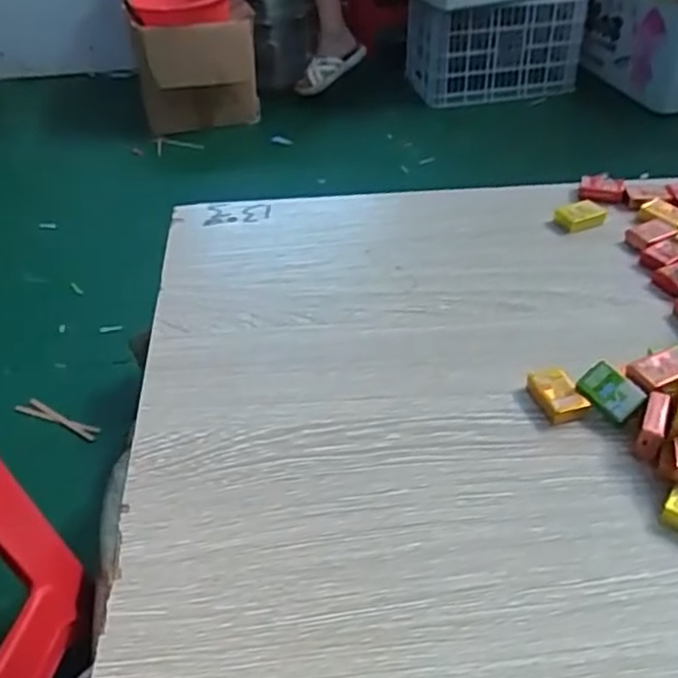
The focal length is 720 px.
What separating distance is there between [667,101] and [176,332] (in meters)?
1.993

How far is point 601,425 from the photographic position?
31.3 cm

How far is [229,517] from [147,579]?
38 millimetres

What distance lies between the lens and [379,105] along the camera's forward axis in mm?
2180

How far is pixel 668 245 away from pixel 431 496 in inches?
8.55

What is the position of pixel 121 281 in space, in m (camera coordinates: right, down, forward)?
(-0.484, -0.128, 1.609)

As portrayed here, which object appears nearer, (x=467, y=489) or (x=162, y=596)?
(x=162, y=596)

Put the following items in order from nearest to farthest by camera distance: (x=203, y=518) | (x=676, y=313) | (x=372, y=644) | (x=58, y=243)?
1. (x=372, y=644)
2. (x=203, y=518)
3. (x=676, y=313)
4. (x=58, y=243)

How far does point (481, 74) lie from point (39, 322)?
1388mm

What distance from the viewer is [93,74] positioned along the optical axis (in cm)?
256.7

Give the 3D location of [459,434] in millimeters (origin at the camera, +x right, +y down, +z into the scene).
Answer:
(52, 41, 313)

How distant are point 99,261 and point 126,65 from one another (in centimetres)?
108.5

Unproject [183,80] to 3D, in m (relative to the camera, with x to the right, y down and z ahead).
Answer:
(-0.441, -0.736, 2.058)

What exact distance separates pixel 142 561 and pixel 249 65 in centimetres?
194.4

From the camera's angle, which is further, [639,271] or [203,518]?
[639,271]

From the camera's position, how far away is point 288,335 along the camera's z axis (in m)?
0.370

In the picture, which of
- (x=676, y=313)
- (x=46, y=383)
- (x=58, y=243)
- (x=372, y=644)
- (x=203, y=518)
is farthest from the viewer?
(x=58, y=243)

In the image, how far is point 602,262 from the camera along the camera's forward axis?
40.9cm

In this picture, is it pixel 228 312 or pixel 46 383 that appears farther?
pixel 46 383

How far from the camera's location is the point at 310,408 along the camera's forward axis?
0.328 m

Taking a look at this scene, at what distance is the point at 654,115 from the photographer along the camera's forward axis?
6.633 feet

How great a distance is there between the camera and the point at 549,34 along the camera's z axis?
1992 mm

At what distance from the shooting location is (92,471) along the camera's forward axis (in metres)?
1.237
